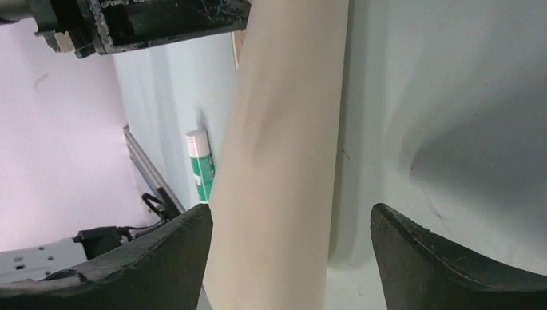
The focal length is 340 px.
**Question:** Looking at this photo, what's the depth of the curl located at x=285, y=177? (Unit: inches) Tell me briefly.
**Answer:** Somewhere near 6.2 in.

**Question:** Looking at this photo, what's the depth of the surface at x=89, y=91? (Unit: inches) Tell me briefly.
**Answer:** Somewhere near 25.8 in.

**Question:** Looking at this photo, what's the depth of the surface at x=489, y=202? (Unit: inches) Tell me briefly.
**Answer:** Somewhere near 4.7 in.

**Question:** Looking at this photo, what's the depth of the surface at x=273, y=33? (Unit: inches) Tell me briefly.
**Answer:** Somewhere near 6.0 in.

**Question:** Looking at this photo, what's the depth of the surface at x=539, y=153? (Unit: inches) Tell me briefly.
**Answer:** Somewhere near 4.0 in.

